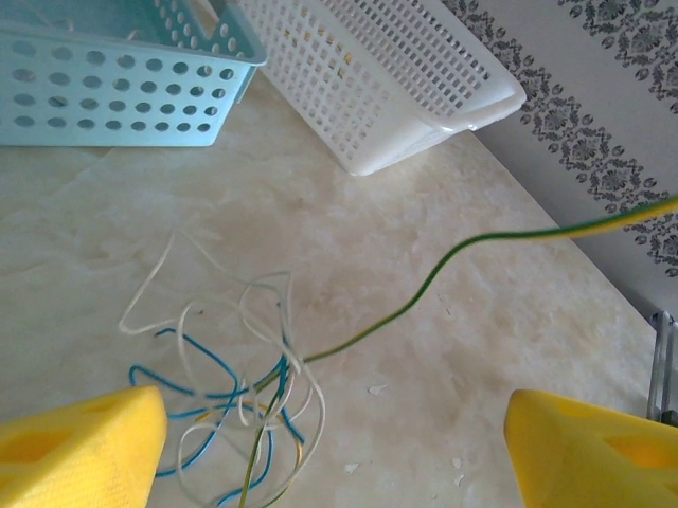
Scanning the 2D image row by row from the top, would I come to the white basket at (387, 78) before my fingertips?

Yep

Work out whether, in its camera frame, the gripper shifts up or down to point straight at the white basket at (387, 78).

Up

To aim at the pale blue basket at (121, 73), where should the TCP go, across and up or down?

Left: 4.6 inches; up: 2.5 inches

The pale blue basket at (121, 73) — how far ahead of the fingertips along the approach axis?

Approx. 6.8 inches

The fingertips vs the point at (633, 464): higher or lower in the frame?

Higher

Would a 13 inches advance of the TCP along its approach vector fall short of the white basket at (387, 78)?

Nope

